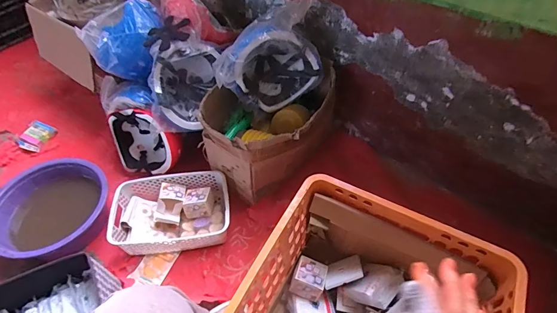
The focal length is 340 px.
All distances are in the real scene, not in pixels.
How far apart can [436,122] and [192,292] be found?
0.74m

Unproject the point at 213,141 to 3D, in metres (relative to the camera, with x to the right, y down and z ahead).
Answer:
(-0.167, -0.039, 0.866)

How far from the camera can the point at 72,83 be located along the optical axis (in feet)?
4.01

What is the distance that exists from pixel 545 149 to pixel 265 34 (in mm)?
654

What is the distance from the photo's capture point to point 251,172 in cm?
83.0

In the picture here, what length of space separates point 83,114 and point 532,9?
4.249ft

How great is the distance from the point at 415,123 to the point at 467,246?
0.41 meters

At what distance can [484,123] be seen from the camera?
77.1 cm

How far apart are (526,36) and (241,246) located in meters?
0.77

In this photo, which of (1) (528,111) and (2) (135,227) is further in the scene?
(2) (135,227)

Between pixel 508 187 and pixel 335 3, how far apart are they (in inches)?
24.51

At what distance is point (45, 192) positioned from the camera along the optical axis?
38.35 inches

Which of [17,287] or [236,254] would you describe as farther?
[236,254]

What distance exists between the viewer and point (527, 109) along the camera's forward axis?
2.269 ft

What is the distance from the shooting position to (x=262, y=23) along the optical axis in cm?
77.4

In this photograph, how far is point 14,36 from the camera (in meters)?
1.52

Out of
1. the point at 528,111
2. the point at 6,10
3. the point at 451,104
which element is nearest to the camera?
the point at 528,111

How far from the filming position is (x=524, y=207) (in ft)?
2.71

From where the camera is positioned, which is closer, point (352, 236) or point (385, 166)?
point (352, 236)

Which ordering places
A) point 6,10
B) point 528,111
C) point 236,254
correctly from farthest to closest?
1. point 6,10
2. point 236,254
3. point 528,111

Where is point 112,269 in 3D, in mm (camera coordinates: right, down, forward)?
(-422, 288, 856)

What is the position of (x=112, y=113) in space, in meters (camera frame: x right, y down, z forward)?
(-0.473, -0.121, 0.956)

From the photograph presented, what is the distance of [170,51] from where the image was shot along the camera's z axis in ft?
2.78
